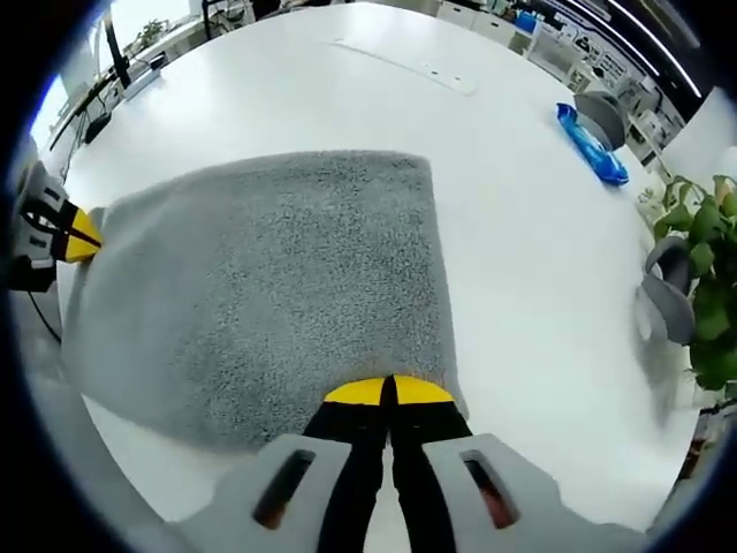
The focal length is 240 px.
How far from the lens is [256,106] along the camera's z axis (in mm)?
187

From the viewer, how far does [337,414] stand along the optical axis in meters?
0.076

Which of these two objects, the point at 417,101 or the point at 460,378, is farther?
the point at 417,101

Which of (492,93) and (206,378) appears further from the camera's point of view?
(492,93)

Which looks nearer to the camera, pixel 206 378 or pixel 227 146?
pixel 206 378

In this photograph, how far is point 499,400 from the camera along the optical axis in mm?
124

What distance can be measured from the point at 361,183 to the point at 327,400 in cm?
13.0

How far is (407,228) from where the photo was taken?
0.148m

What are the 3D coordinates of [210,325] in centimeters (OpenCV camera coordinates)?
(-9.7, 3.2, 11.1)

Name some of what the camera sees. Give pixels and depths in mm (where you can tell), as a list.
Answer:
- potted plant (705, 288)
- blue packet (594, 144)
- towel (278, 288): 125 mm

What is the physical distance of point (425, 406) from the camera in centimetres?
8.1

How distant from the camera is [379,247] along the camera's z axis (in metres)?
0.140

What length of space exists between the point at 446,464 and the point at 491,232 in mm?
154

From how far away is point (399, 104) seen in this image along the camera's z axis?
0.680ft

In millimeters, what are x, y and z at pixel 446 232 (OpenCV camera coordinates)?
(43, -25, 158)

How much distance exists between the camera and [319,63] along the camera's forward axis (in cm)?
23.3

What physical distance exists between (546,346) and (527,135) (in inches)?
9.74

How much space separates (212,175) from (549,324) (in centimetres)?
28.3
